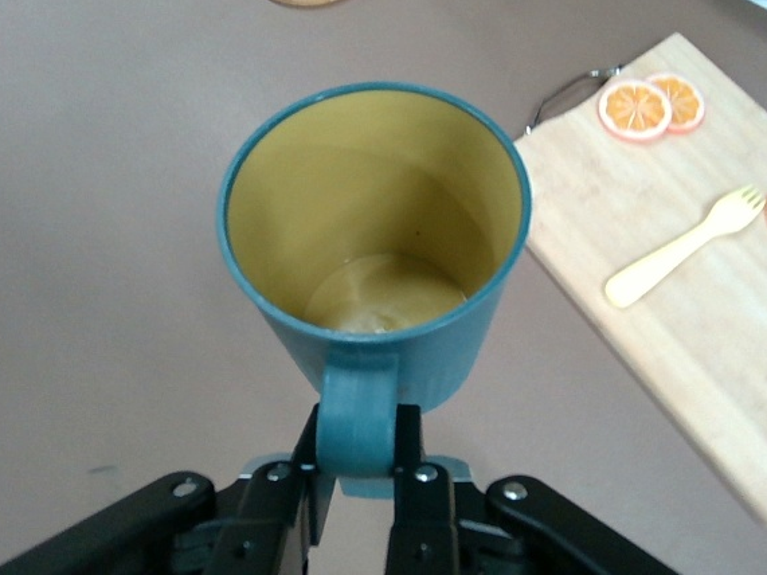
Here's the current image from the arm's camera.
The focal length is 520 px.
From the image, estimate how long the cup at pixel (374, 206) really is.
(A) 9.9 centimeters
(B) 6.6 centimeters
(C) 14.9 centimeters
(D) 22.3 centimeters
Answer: A
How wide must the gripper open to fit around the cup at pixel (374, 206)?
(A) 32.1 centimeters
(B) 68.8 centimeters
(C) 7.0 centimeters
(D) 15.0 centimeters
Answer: C
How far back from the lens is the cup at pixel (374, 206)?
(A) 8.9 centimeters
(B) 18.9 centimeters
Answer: B
